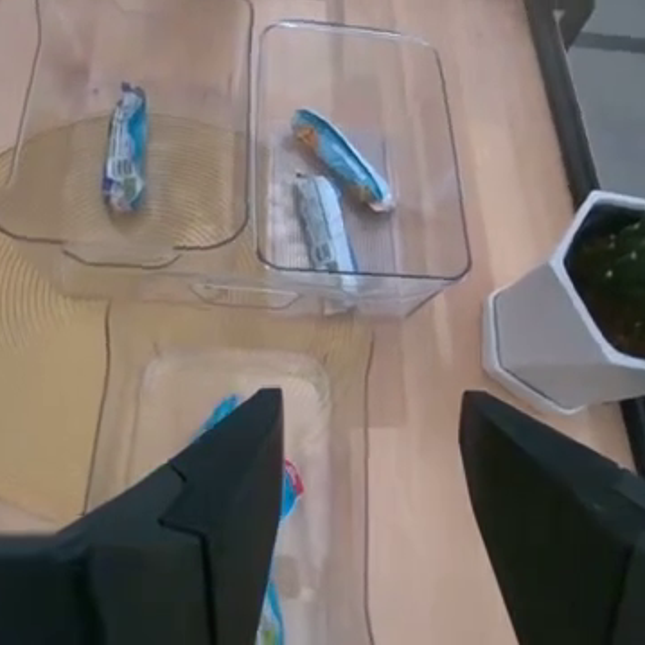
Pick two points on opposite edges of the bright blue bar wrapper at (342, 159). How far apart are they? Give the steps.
Physical size ≈ 12.8 cm
Edge pixels: (296, 113), (393, 210)
Apparent size = √((393 − 296)² + (210 − 113)²) = 137 px
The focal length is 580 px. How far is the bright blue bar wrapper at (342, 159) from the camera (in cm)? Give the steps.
Distance from the camera = focal length × physical size ÷ apparent size = 580 × 12.8 ÷ 137 = 54.2 cm
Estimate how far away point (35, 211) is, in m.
0.492
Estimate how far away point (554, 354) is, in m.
0.406
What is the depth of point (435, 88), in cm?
61.2
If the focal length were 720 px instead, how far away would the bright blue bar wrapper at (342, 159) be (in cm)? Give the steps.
Distance from the camera = focal length × physical size ÷ apparent size = 720 × 12.8 ÷ 137 = 67.3 cm
